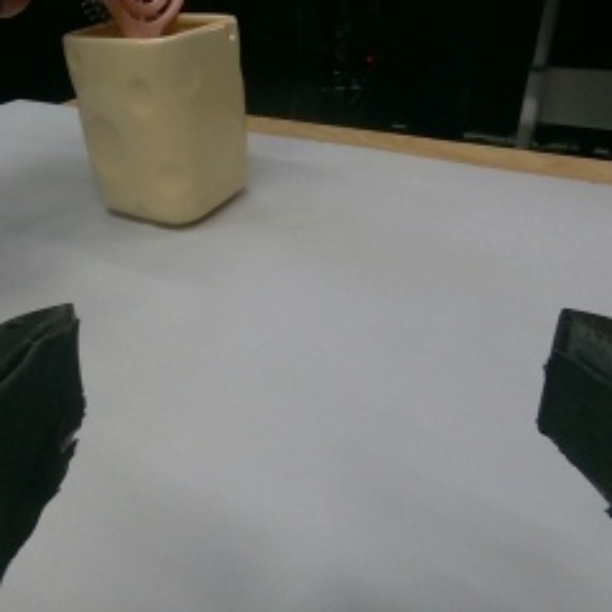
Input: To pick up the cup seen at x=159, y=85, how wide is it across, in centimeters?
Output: 9.7
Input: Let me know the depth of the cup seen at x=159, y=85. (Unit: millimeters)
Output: 294
